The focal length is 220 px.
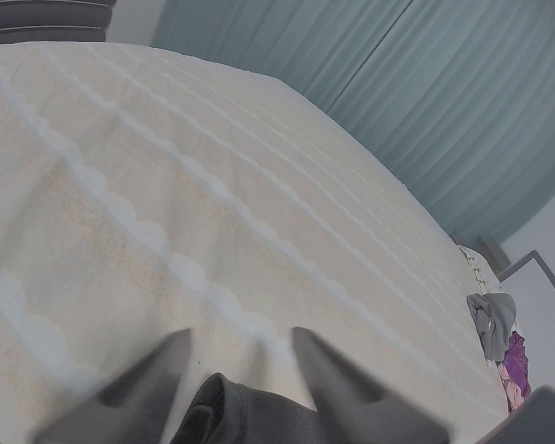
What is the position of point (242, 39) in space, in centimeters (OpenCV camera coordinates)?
(-20.1, -127.2, 123.4)

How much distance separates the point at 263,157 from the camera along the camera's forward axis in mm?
270

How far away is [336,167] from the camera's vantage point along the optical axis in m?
0.435

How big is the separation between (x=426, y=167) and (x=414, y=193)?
191 millimetres

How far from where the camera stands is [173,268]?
0.371 ft

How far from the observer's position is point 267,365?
0.363 ft

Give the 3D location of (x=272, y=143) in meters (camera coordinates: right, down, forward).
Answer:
(-0.006, -0.119, 0.321)

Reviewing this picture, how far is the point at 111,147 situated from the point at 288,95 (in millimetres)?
809

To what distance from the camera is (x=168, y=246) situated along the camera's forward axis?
0.390 ft

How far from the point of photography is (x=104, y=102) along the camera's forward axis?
0.528 ft

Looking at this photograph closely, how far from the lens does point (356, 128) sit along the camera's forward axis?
1.292 m

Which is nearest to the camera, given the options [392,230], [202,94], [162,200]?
[162,200]

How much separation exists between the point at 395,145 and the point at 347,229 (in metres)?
1.270

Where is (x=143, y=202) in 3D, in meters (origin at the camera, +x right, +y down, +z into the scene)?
(-0.086, -0.013, 0.125)

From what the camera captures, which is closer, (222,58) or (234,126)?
(234,126)

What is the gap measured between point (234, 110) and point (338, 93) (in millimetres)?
1174

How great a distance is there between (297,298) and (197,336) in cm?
8.1

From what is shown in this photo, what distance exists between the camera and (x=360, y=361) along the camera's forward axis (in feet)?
0.505

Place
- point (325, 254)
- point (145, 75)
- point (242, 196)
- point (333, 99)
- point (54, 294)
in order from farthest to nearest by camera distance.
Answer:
point (333, 99) > point (145, 75) > point (325, 254) > point (242, 196) > point (54, 294)

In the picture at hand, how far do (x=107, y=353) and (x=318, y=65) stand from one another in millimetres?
1550

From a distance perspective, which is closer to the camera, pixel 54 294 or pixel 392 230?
pixel 54 294

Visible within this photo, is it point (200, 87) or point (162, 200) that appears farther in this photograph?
point (200, 87)

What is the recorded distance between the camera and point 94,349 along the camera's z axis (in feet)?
0.211
